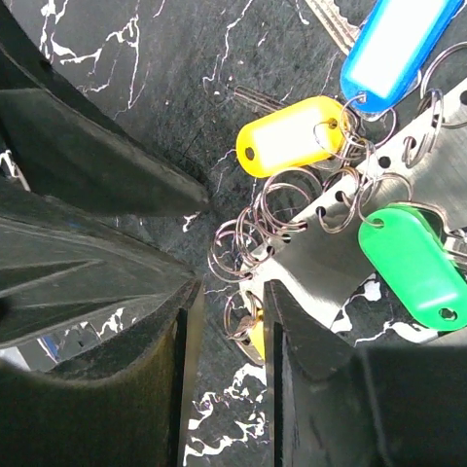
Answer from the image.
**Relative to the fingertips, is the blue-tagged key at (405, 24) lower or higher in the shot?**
Higher

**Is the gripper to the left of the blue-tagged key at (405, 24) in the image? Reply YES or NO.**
YES

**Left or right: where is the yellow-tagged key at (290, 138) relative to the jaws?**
Right

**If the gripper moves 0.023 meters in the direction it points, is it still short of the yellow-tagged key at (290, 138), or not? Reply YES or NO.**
YES

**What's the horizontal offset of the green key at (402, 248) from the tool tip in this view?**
Right: 5.7 centimeters

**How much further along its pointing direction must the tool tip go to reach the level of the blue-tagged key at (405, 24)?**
Roughly 4.5 centimeters

